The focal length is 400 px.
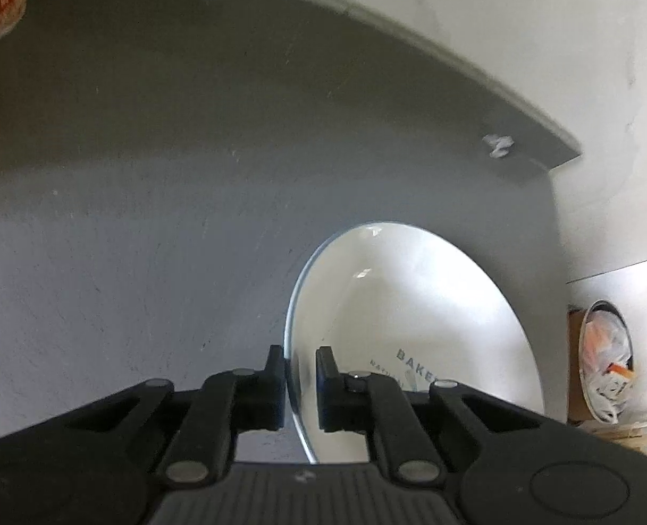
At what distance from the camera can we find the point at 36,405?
0.15m

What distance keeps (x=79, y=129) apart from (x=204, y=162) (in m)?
0.08

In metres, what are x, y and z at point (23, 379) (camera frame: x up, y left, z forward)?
(-0.057, 0.145, 0.146)

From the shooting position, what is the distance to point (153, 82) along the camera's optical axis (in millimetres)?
211

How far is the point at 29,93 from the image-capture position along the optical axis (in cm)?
17.3

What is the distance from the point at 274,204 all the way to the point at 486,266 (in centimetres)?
17.7

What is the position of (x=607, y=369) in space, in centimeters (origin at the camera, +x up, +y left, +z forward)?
(-19.2, -51.4, 56.1)

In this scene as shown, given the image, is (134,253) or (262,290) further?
(262,290)

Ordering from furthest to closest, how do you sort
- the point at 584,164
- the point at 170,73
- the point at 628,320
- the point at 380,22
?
the point at 628,320
the point at 584,164
the point at 380,22
the point at 170,73

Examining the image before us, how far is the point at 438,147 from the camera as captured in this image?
1.002 ft

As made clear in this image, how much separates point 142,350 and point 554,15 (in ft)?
1.15

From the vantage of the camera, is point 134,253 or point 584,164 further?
point 584,164

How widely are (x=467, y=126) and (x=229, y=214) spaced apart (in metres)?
0.24

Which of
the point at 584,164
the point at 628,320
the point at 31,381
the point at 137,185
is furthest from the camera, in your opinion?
the point at 628,320

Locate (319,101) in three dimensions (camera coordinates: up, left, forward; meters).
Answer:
(0.113, 0.002, 0.262)

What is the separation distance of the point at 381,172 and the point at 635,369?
81.2 cm

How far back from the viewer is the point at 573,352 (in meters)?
0.56

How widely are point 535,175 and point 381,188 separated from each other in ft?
0.71

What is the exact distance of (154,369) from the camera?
0.585 ft

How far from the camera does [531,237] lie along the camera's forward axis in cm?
33.9

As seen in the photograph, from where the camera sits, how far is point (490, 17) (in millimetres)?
233

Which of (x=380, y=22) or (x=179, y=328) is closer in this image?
(x=179, y=328)

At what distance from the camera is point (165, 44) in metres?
0.22
